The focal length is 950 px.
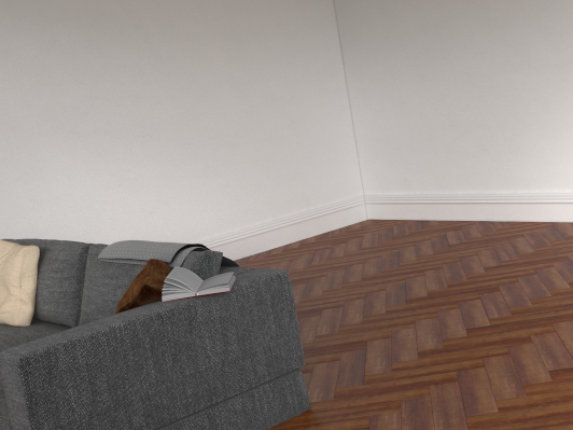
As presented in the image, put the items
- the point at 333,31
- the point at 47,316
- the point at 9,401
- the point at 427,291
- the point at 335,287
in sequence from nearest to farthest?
the point at 9,401, the point at 47,316, the point at 427,291, the point at 335,287, the point at 333,31

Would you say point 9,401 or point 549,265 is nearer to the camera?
point 9,401

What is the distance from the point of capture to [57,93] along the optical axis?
7365 millimetres

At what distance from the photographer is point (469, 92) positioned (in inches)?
315

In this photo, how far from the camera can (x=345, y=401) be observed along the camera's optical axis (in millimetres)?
4326

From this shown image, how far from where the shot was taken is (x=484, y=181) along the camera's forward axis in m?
8.08

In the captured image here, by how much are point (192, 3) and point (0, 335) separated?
12.6 feet

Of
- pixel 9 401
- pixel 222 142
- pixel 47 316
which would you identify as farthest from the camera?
pixel 222 142

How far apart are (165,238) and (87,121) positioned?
1147mm

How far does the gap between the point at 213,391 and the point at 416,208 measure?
16.6ft

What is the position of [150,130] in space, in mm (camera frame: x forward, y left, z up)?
(7852, 1093, 682)

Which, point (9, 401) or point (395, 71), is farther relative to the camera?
point (395, 71)

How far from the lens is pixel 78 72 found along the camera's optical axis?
7.46 metres

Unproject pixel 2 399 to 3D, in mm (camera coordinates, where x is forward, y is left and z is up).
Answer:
(3975, 1123, -731)

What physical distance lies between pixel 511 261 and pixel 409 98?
253 cm

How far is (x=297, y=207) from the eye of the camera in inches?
346

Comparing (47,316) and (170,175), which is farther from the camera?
(170,175)

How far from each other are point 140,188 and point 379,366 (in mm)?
3615

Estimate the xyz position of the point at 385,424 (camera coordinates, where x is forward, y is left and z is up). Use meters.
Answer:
(3.97, -0.41, -0.86)

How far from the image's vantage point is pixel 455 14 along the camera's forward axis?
792 centimetres

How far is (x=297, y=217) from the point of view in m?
8.78

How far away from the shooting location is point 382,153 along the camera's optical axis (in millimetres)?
8974

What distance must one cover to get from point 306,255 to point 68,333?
14.4ft
